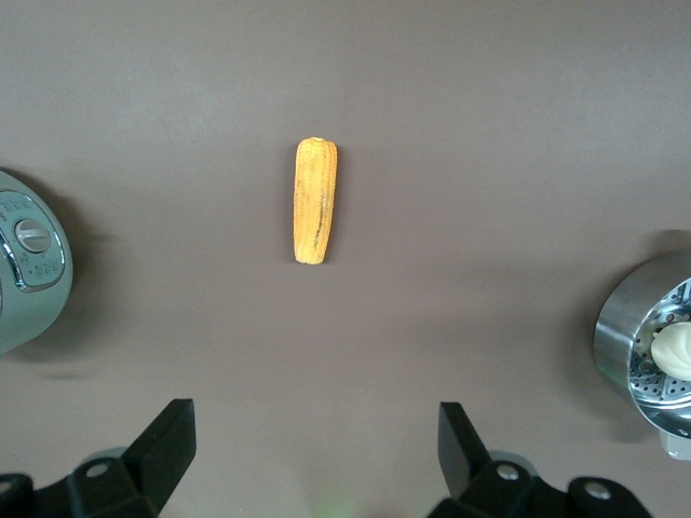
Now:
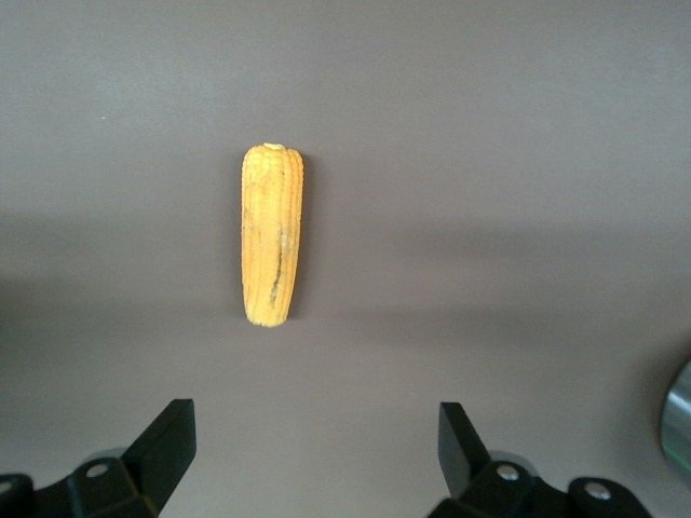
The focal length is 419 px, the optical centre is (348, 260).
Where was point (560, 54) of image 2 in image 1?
[511, 76]
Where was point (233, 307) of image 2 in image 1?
[285, 255]
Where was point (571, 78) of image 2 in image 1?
[519, 91]
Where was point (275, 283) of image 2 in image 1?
[318, 232]
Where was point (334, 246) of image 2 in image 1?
[357, 210]
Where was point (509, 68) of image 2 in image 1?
[476, 85]
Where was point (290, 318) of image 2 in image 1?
[326, 262]
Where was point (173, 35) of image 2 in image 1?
[249, 65]
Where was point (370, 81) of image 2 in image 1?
[382, 95]
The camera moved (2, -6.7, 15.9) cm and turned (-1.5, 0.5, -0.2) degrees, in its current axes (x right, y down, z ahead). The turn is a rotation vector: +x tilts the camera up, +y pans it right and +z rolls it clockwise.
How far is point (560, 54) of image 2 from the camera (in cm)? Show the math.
Match in image 1: (511, 76)
Lens distortion: small
With the camera's turn undone = (511, 76) rotated by (1.5, -0.5, 0.2) degrees = (509, 64)
Disparity in x = 509 - 560 = -51 px
Pixels from centre = 509 - 348 = 161 px
Depth = (focal length · move right - pixels from centre · move ahead) / disparity = (419 · 2 - 161 · 15.9) / (-51) = (838 - 2559.9) / (-51) = -1721.9 / (-51) = 33.8 cm
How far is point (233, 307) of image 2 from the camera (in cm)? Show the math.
Match in image 1: (285, 255)
Lens distortion: small
With the camera's turn undone = (285, 255) rotated by (1.5, -0.5, 0.2) degrees = (281, 244)
Disparity in y = 244 - 307 = -63 px
Pixels from centre = 244 - 260 = -16 px
Depth = (focal length · move down - pixels from centre · move ahead) / disparity = (419 · (-6.7) - (-16) · 15.9) / (-63) = (-2807.3 - (-254.4)) / (-63) = -2552.9 / (-63) = 40.5 cm
